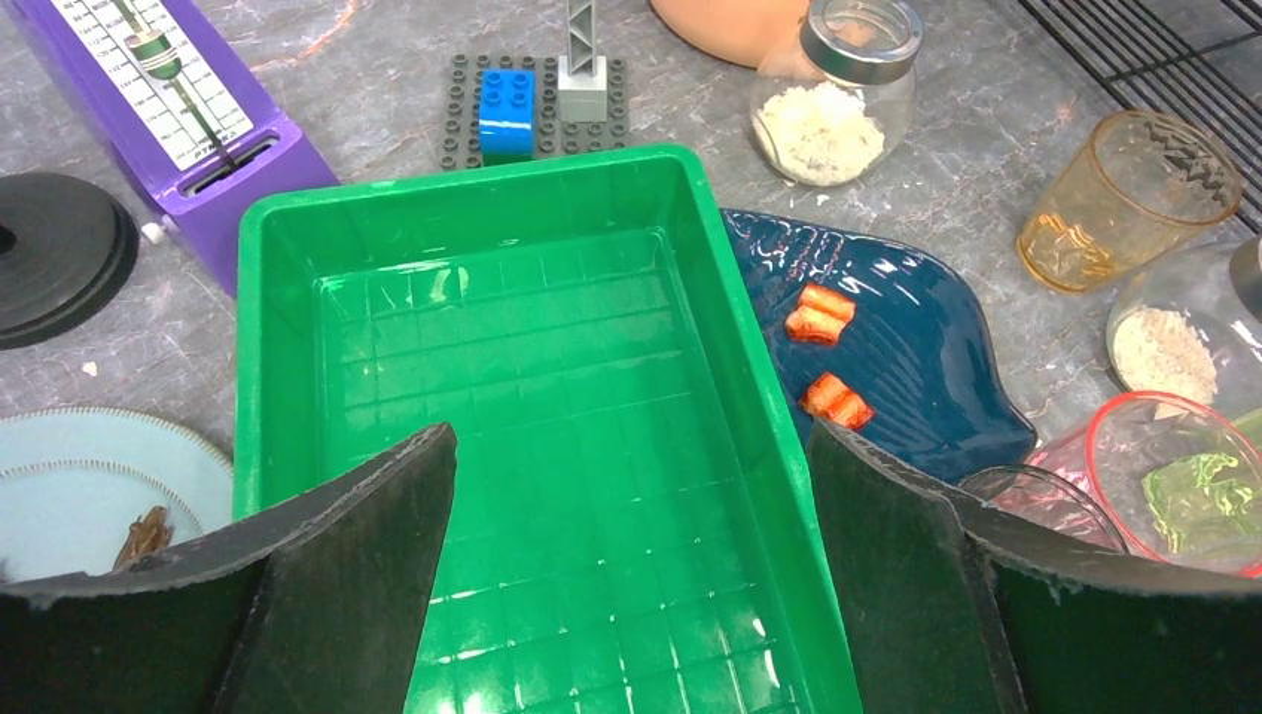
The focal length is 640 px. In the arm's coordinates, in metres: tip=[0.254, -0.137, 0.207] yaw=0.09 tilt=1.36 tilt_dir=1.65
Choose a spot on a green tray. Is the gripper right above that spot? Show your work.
Green tray: pixel (511, 301)
Spot straight below the gripper: (610, 579)
Offset right in the picture ≈ -0.063 m
Offset up in the picture ≈ 0.157 m
Picture right, in the arm's axes = (cos(yaw), sin(yaw)) = (cos(0.09), sin(0.09)) = (0.996, 0.090)
Picture up, in the arm's axes = (-sin(yaw), cos(yaw)) = (-0.090, 0.996)
Move = offset right × picture right + offset up × picture up = -0.063 × (0.996, 0.090) + 0.157 × (-0.090, 0.996) = (-0.077, 0.151) m
Goal = tip + move = (0.254, -0.137) + (-0.077, 0.151) = (0.177, 0.014) m
Distance to move = √((-0.077)² + 0.151²) = 0.169 m
Lined up (within 0.02 m)? 0.169 ≥ 0.02, so no
